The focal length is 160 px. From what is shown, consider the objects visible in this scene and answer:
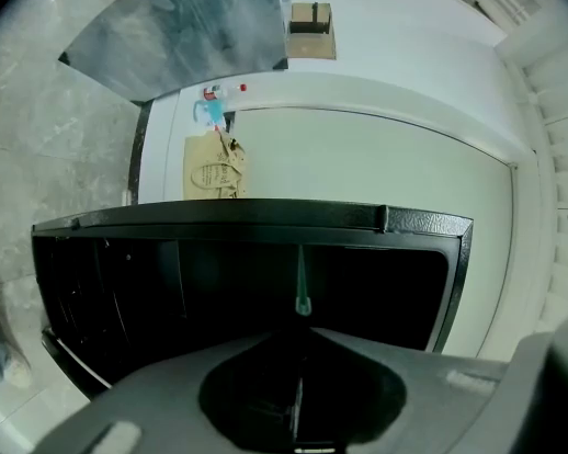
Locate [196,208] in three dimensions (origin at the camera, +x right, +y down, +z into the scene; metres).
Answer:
(-0.069, -0.015, 0.125)

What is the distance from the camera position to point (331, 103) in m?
0.711

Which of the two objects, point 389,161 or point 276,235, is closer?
point 276,235

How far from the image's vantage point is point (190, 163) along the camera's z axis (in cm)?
60.1

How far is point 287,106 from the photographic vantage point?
29.38 inches

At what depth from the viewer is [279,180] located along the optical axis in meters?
0.758

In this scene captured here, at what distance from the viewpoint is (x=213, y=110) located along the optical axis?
681mm

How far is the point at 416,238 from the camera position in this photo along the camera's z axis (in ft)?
0.366

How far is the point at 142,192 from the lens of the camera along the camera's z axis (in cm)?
62.4

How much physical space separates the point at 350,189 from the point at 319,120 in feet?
1.222

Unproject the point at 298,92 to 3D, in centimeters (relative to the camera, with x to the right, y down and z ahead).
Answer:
(6.4, -65.1, 69.0)

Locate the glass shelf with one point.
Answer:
[300, 277]

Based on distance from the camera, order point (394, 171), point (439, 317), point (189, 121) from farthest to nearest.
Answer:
point (394, 171) > point (189, 121) > point (439, 317)

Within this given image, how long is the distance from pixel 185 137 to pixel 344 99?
744 millimetres

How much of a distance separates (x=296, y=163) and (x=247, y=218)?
0.694 metres

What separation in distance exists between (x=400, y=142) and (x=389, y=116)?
0.146 m

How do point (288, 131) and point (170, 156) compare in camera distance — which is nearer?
point (170, 156)

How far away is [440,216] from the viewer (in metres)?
0.110
